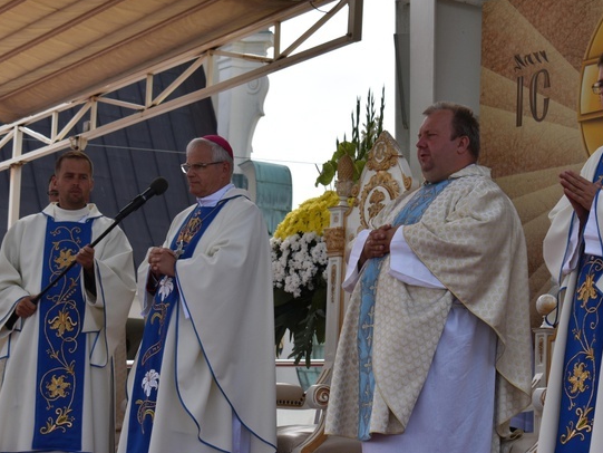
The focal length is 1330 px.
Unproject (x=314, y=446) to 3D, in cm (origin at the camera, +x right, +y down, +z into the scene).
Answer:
(6, 93, 565)

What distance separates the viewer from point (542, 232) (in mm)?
7170

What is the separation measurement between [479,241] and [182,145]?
19214mm

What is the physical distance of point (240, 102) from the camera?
2299 centimetres

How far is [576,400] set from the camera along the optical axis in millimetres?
4365

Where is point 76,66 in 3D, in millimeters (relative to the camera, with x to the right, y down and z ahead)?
(-1637, -1163, 9707)

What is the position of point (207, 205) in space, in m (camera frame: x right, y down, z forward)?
(-0.42, -0.09, 6.04)

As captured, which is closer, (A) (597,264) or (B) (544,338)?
(A) (597,264)

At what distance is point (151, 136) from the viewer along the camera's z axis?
23529 millimetres

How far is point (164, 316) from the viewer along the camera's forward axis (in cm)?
580

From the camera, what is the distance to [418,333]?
15.8 feet

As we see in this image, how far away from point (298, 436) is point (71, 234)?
171cm

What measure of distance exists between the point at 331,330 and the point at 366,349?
1.31 meters

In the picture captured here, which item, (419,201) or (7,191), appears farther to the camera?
(7,191)

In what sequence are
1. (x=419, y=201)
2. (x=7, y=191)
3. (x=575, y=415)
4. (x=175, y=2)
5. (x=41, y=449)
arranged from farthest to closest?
(x=7, y=191) > (x=175, y=2) > (x=41, y=449) > (x=419, y=201) > (x=575, y=415)

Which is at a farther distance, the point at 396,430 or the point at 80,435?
the point at 80,435

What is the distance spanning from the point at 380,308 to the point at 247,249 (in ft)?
3.31

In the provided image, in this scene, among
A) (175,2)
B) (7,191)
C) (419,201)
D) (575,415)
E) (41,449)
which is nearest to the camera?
(575,415)

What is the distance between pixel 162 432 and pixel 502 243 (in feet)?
5.43

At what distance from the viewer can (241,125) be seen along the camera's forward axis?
74.8ft

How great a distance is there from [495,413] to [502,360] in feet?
0.64

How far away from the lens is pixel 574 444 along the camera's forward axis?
4.32 metres

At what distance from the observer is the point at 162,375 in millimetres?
5655
